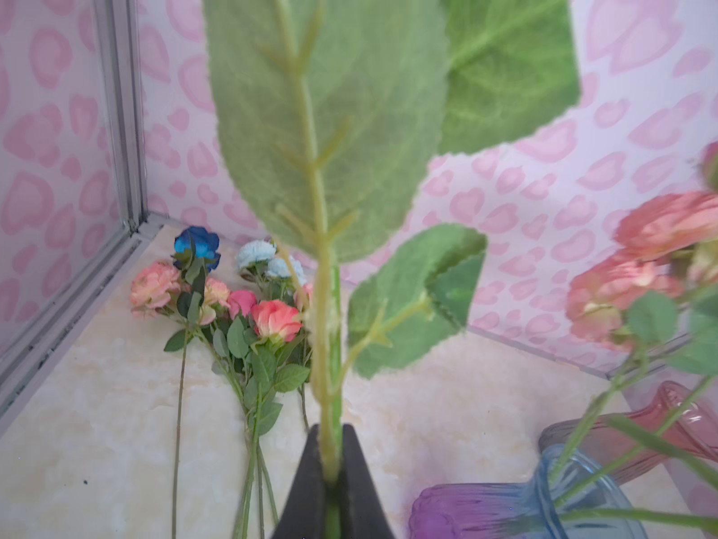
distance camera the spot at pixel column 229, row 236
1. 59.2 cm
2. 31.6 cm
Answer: 1. 59.2 cm
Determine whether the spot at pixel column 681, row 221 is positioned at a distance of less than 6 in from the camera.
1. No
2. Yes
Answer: 1. No
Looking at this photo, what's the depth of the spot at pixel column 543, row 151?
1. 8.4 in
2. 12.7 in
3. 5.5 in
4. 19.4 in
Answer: 4. 19.4 in
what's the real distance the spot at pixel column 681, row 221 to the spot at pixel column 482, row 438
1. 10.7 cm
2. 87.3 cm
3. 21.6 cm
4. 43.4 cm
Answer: 4. 43.4 cm
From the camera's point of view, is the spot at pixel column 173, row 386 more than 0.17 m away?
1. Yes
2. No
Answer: 1. Yes
